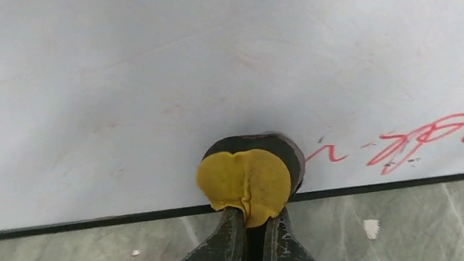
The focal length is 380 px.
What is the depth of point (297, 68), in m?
0.12
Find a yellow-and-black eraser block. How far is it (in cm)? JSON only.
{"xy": [252, 167], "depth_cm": 12.4}
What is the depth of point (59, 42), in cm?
9.4
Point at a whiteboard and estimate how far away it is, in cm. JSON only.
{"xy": [316, 42], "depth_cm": 11.2}
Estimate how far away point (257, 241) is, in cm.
10.6
